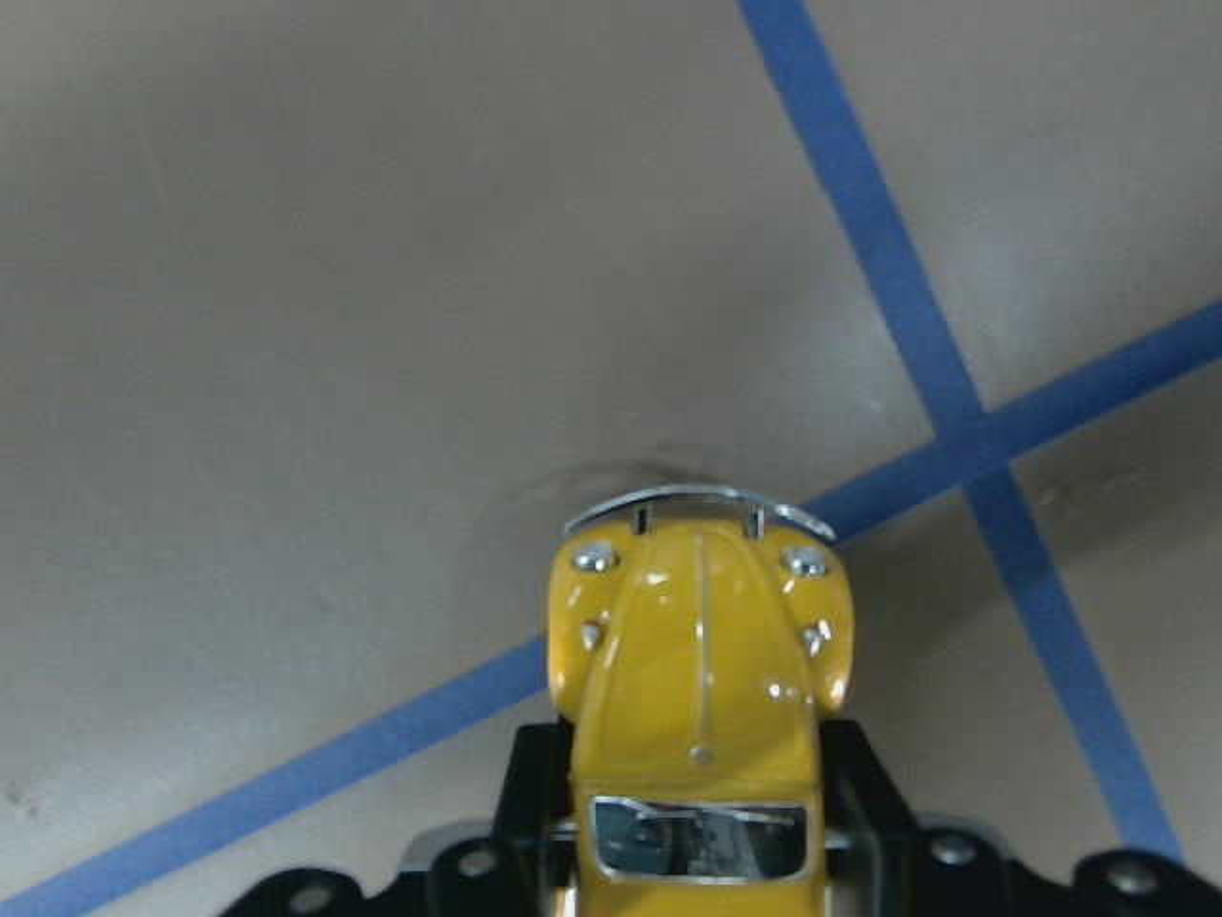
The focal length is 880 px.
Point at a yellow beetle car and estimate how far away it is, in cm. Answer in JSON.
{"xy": [701, 606], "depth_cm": 13.8}
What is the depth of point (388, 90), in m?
0.163
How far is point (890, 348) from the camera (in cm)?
17.1
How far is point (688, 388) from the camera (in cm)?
17.2
